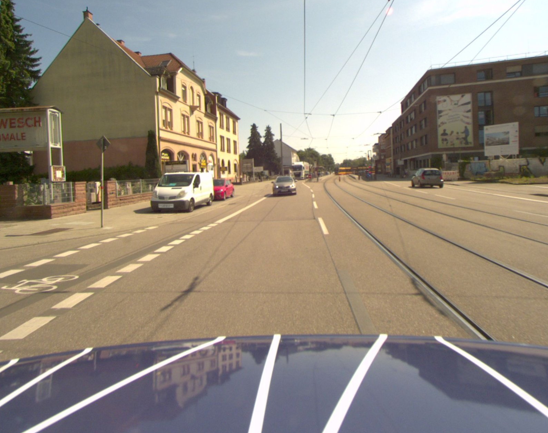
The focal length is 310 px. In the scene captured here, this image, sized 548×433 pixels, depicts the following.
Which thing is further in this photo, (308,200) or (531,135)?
(531,135)

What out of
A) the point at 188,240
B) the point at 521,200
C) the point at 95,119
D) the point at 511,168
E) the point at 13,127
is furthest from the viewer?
the point at 511,168

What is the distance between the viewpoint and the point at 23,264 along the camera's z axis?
6714 mm

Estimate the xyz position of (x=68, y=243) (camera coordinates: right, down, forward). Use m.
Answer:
(-5.56, 0.69, 8.71)

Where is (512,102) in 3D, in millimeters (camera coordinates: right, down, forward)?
(35902, -17128, 45238)

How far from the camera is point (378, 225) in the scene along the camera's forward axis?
30.7 ft

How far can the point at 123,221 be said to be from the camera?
1283cm

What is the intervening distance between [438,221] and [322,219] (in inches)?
145

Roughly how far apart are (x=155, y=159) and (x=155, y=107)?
4856 millimetres

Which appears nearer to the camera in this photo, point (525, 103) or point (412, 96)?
point (525, 103)

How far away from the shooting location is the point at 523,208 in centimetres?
1171

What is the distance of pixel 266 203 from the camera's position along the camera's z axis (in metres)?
18.7

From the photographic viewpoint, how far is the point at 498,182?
2612 centimetres

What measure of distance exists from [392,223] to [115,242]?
803 centimetres

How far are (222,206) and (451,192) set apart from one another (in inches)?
568

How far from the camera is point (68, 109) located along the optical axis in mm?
27021

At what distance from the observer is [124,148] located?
89.8 feet

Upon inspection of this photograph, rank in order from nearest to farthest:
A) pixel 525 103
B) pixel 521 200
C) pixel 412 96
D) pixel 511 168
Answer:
1. pixel 521 200
2. pixel 511 168
3. pixel 525 103
4. pixel 412 96

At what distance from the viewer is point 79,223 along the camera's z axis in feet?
39.7

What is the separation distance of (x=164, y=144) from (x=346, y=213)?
21.3 metres

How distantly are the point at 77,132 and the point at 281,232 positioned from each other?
87.1ft

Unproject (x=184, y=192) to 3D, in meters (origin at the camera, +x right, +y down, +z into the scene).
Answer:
(-4.17, -1.14, 14.67)

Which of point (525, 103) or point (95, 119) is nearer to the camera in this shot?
point (95, 119)
